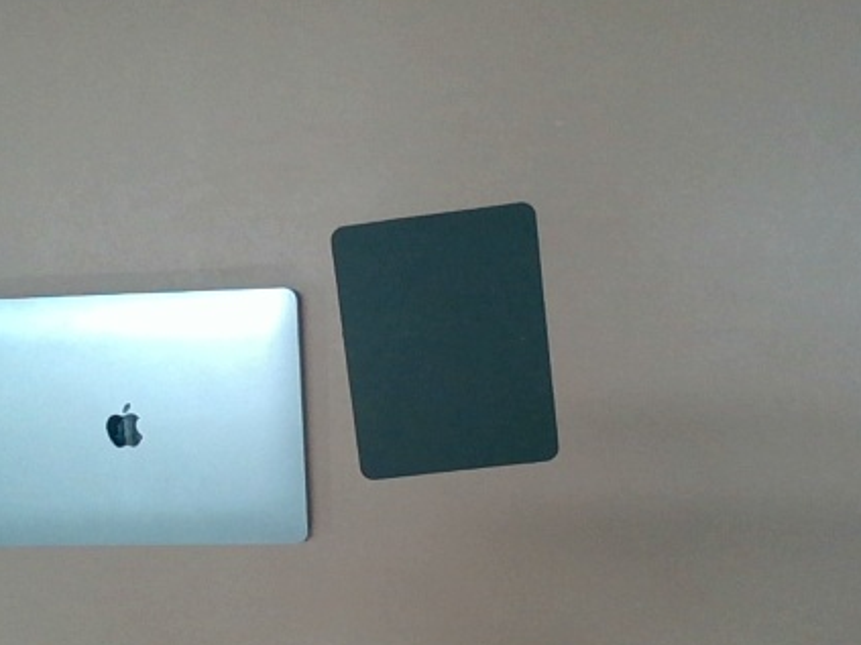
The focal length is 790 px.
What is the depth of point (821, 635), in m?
0.657
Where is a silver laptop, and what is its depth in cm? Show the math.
Pixel: (119, 418)
Edge pixels: (119, 296), (128, 544)
Apparent size = sqrt((128 - 119)^2 + (544 - 296)^2) = 248 px
True size: about 21.0 cm
Distance = focal length * true size / apparent size = 790 * 21.0 / 248 = 66.9 cm
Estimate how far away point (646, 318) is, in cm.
63.1
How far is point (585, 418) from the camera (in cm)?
64.4
